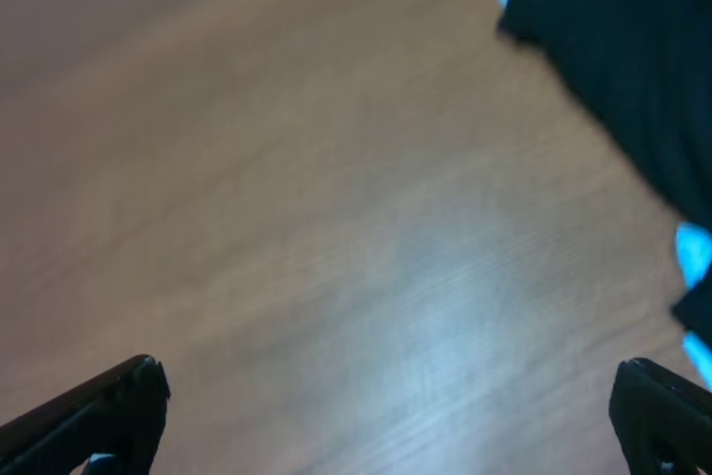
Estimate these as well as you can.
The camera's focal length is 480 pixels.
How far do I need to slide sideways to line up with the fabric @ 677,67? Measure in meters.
0.211 m right

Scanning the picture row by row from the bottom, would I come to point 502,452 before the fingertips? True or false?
true

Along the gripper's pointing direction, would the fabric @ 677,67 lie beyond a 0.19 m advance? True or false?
true

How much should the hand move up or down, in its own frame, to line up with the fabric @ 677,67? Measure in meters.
0.019 m up

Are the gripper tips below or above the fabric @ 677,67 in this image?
below

